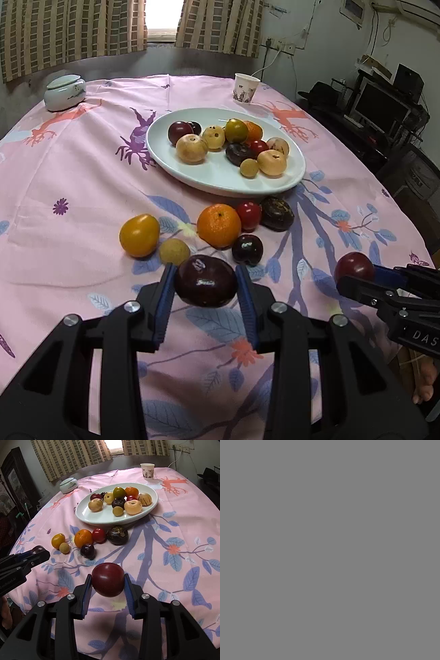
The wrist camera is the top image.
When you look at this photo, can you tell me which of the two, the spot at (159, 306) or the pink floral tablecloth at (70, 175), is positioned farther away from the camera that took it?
pink floral tablecloth at (70, 175)

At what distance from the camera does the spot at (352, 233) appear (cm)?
26.4

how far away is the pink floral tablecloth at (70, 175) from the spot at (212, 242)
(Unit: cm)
23.3

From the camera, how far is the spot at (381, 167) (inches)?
30.9

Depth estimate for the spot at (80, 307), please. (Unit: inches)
5.7

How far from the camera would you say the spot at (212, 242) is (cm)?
20.2

